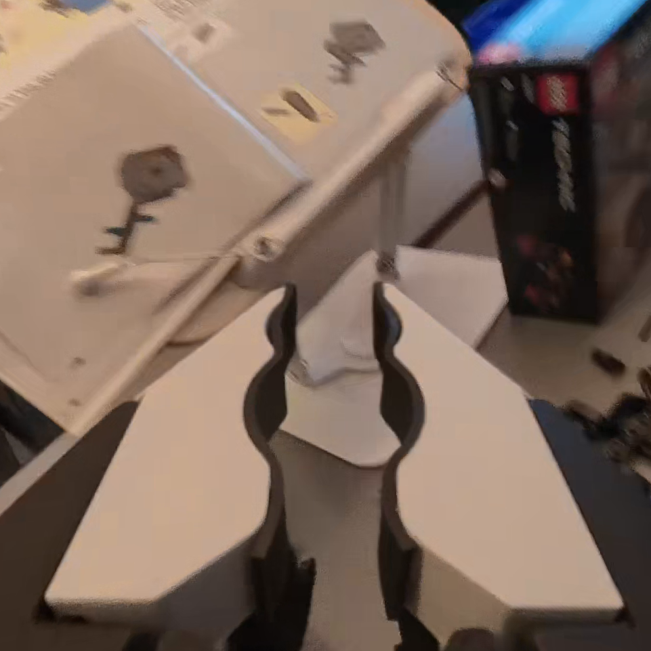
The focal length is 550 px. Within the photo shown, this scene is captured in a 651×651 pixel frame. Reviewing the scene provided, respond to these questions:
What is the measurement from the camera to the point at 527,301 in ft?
1.36

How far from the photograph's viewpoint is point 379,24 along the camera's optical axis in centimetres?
38.6

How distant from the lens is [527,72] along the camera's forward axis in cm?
30.0

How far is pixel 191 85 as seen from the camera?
0.987 feet

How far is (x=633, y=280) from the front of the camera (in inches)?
16.20

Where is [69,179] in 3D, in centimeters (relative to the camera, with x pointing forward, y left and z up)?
(28.1, 12.8, 7.2)

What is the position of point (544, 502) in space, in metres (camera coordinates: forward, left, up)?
(0.074, -0.030, -0.025)

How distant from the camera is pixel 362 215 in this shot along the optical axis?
63.0cm

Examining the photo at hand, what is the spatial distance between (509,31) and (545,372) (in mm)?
220

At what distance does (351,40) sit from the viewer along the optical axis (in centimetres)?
37.4

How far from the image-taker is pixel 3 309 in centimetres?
26.1

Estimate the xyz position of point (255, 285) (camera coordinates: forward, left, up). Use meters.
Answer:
(0.299, 0.038, 0.021)

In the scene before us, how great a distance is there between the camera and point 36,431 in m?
1.86
